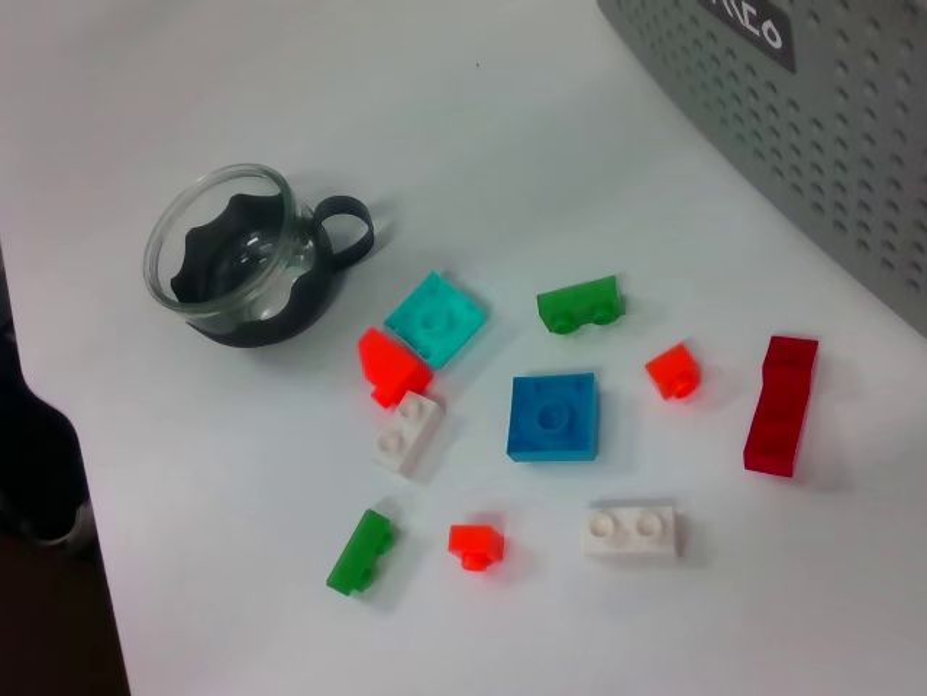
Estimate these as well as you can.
How wide is the blue block, so I know how far to open the claw in mm? No need to be exact.
Answer: I'd estimate 34 millimetres.
The blue block is how far from the camera in mm? No need to be exact.
Answer: The depth is 329 millimetres.
